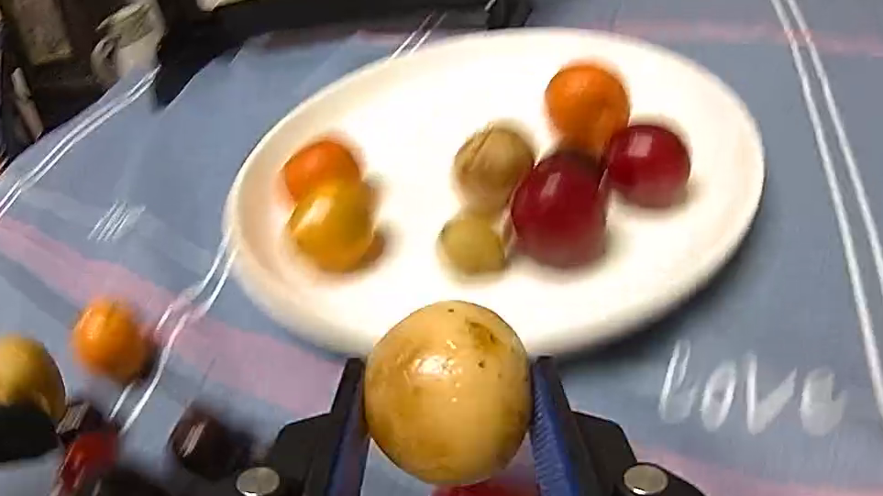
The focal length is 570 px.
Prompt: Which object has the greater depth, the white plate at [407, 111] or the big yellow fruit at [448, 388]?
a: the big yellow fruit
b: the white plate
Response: b

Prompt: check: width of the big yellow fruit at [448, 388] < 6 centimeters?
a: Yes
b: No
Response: a

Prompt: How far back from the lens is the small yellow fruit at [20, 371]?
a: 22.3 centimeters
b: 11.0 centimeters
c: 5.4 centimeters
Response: b

